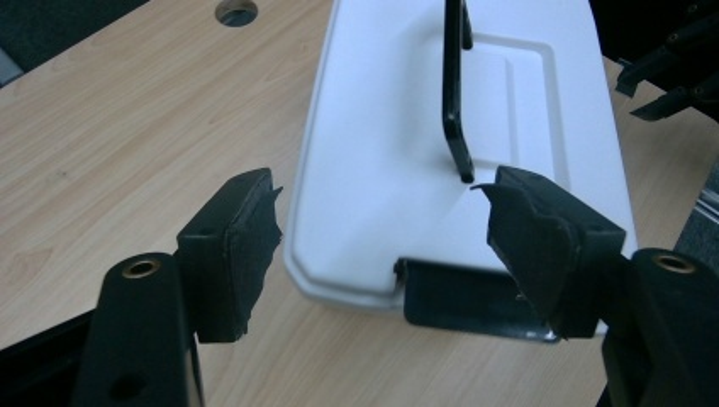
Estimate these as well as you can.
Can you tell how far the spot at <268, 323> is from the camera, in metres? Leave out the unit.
0.296
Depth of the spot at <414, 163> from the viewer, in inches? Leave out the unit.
7.7
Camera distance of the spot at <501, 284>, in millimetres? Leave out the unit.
164
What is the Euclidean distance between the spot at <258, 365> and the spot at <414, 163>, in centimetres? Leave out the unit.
20.2
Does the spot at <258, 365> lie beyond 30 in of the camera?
No.
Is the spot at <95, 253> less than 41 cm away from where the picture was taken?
Yes.
